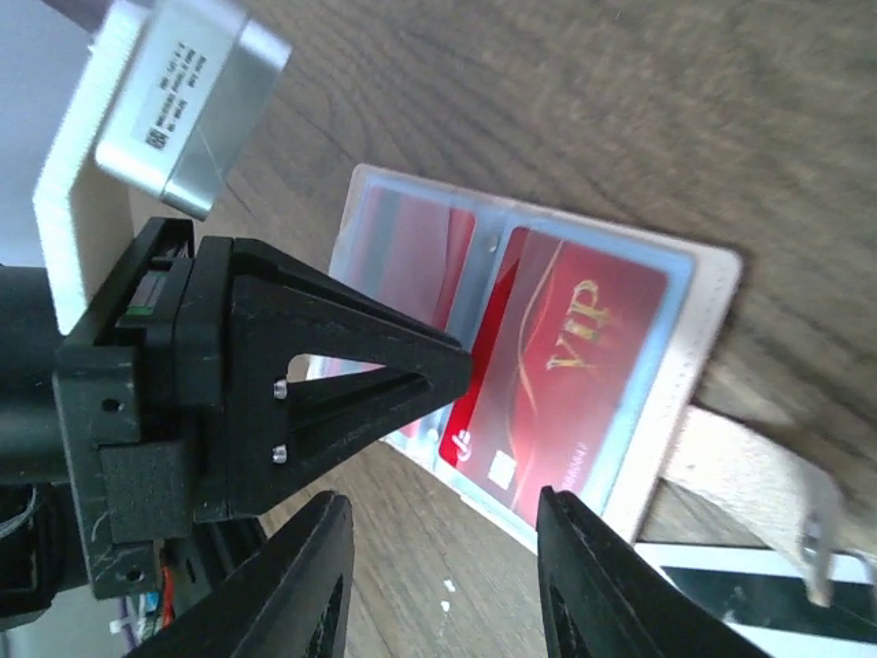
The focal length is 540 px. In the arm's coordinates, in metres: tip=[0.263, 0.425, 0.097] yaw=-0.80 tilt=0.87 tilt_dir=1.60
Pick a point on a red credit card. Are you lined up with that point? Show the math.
Red credit card: pixel (570, 311)
Spot straight below the gripper: (618, 473)
Gap right in the picture: about -0.013 m
Gap up in the picture: about 0.046 m
Picture right, in the arm's axes = (cos(yaw), sin(yaw)) = (cos(-0.80), sin(-0.80)) = (0.697, -0.717)
Picture up, in the arm's axes = (-sin(yaw), cos(yaw)) = (0.717, 0.697)
Move = gap right * picture right + gap up * picture up = -0.013 * (0.697, -0.717) + 0.046 * (0.717, 0.697) = (0.024, 0.041) m
Goal = tip + move = (0.263, 0.425) + (0.024, 0.041) = (0.287, 0.466) m
Length of the move = sqrt(0.024^2 + 0.041^2) = 0.048 m
Lined up (within 0.02 m)? 0.048 >= 0.02, so no
